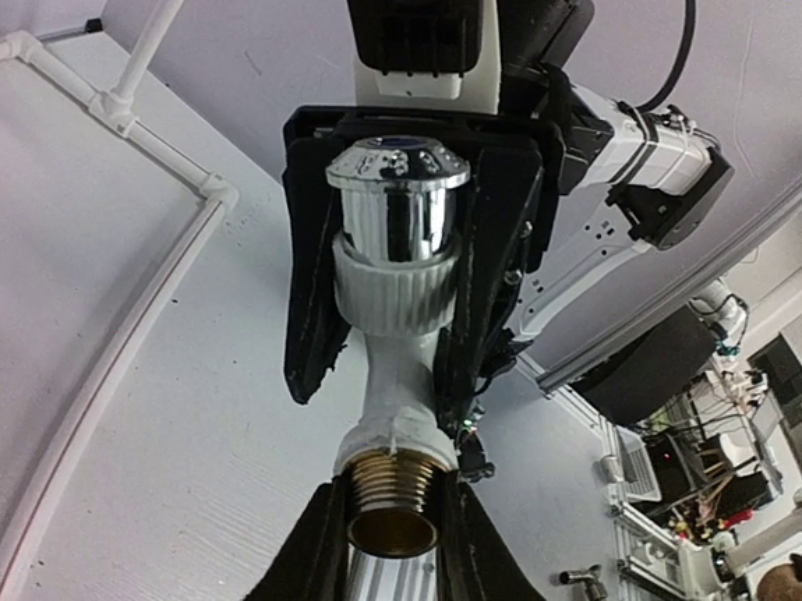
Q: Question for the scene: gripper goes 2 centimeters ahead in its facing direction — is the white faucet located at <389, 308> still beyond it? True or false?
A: true
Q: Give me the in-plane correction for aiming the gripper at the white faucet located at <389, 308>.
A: left by 0.3 centimeters and up by 2.7 centimeters
